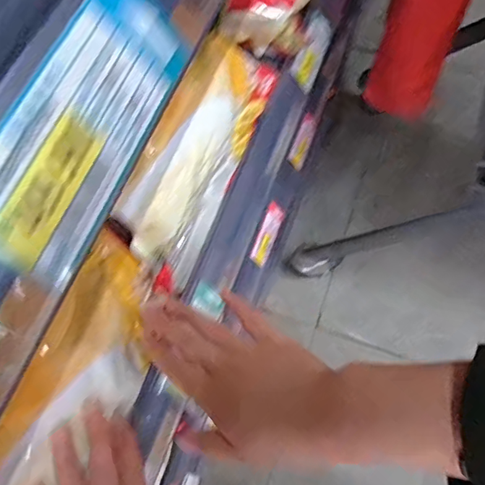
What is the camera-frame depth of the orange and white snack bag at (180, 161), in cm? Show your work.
Opposite edges: (245, 51), (140, 260)
True size across the line of sight ≈ 20.5 cm
Size in pixels = √((245 - 140)² + (260 - 51)²) = 234 px
Focal length ≈ 480 px
Depth = focal length · true size / size in pixels = 480 · 20.5 / 234 = 42.1 cm
